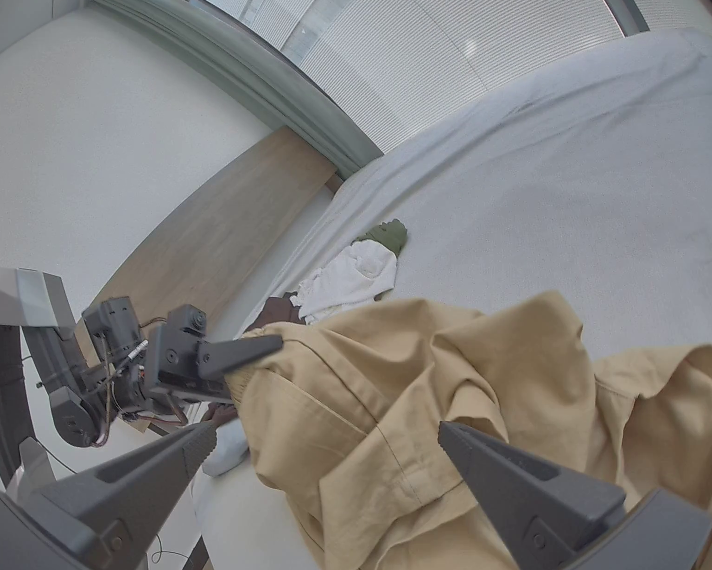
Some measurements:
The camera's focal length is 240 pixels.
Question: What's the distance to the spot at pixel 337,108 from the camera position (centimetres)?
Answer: 103.1 cm.

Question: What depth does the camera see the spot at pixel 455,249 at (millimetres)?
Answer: 308 mm.

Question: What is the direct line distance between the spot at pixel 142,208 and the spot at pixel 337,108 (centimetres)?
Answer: 97.9 cm.

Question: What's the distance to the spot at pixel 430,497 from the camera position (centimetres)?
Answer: 10.8 cm.

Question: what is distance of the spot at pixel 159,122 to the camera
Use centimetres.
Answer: 76.9 cm.

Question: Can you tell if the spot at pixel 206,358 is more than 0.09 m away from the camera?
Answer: Yes.

